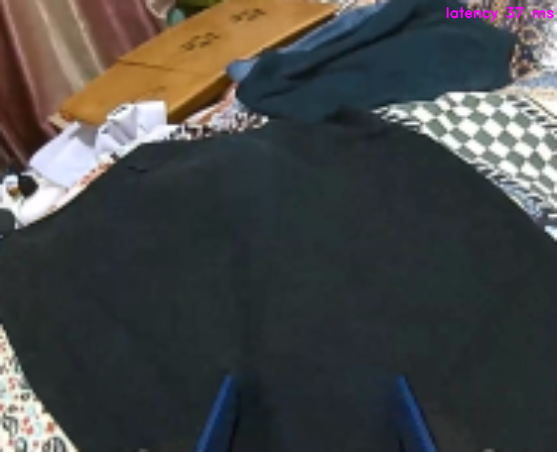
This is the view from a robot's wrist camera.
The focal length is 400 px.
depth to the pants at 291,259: 17 centimetres
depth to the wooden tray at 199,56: 67 centimetres
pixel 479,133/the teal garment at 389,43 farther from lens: The teal garment at 389,43
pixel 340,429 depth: 11 centimetres
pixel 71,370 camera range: 14 centimetres
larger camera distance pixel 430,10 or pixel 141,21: Pixel 141,21
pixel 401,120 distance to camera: 28 centimetres
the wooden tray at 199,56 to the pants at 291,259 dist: 61 centimetres
